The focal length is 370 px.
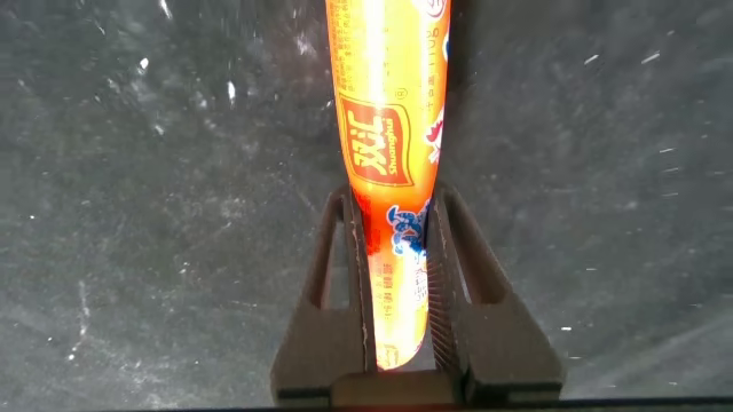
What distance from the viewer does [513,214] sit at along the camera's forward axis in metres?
0.144

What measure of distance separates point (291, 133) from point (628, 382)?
8.71 inches

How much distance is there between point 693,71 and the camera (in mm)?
115

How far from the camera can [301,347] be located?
7.7cm

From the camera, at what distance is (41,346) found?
0.186m

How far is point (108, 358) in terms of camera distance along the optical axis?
191mm

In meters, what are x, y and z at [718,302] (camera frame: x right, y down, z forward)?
(0.165, 0.045, 0.169)

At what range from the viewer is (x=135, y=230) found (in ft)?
0.482

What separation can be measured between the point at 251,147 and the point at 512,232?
4.16 inches

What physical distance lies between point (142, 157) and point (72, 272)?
2.87 inches

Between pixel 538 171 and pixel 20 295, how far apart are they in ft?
0.749

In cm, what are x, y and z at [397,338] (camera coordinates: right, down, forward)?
(1.4, 4.9, 13.5)

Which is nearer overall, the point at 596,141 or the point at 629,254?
the point at 596,141

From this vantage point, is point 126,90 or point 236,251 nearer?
point 126,90

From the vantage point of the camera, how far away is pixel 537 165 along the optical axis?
0.132m

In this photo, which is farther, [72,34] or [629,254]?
[629,254]

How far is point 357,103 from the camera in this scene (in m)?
0.093

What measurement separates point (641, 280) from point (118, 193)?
220 mm

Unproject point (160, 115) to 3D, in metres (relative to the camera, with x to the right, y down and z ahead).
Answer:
(-0.066, -0.030, 0.122)

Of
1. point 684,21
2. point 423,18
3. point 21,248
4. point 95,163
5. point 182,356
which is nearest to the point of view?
point 423,18

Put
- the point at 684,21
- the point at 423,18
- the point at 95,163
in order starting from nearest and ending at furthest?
1. the point at 423,18
2. the point at 684,21
3. the point at 95,163

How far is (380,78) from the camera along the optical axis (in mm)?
87

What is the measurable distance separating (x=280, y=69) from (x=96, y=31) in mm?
54
